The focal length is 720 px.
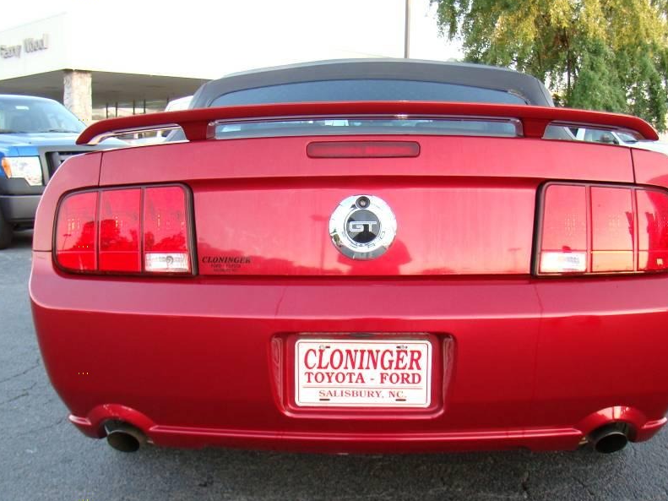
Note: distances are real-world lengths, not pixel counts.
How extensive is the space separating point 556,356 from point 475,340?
0.75 ft

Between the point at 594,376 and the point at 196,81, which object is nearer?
the point at 594,376

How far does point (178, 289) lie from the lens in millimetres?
2038

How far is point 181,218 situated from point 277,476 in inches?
43.8

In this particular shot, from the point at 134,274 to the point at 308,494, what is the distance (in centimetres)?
102

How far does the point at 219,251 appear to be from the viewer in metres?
2.06

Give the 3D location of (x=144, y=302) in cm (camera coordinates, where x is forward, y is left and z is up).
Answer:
(202, 53, -15)

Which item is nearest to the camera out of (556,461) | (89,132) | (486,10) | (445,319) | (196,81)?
(445,319)

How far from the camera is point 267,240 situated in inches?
80.1

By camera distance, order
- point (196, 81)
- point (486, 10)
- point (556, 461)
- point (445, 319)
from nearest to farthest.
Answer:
point (445, 319)
point (556, 461)
point (486, 10)
point (196, 81)

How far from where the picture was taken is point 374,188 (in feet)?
6.59

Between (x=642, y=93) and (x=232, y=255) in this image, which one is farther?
(x=642, y=93)

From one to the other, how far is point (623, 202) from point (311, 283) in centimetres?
94

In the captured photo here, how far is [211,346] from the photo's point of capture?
197 cm

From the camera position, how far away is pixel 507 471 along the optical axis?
2.67m

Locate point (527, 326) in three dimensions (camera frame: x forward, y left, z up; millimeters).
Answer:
(1916, -520, -204)

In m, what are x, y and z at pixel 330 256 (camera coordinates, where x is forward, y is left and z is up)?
(2.00, 0.01, -0.02)

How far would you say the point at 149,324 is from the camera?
78.7 inches

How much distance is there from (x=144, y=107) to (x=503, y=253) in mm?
38912

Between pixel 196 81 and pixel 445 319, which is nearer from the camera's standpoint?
pixel 445 319

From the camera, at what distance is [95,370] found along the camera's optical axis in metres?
2.08

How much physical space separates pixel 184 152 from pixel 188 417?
774 mm

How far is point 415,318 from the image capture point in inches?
75.0
